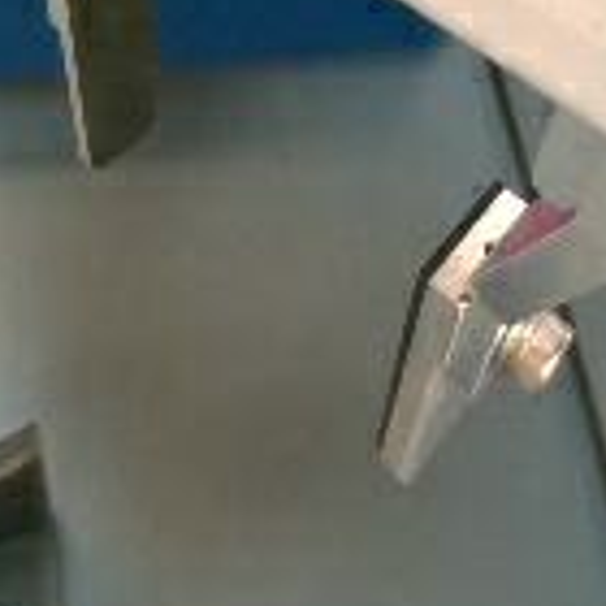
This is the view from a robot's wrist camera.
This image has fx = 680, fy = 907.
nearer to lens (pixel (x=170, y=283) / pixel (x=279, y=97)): pixel (x=170, y=283)
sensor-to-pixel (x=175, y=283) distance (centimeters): 24.6
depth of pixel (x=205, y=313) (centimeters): 24.6
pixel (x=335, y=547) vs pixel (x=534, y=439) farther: pixel (x=534, y=439)
